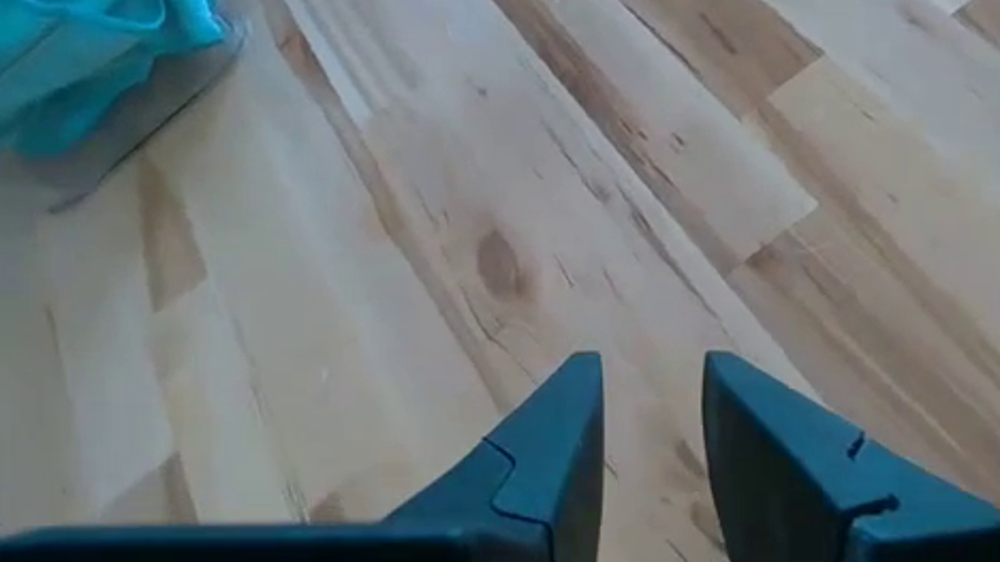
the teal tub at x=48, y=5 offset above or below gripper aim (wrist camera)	up: 2 inches
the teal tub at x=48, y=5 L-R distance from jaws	left: 10 inches
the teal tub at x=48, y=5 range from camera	11 inches
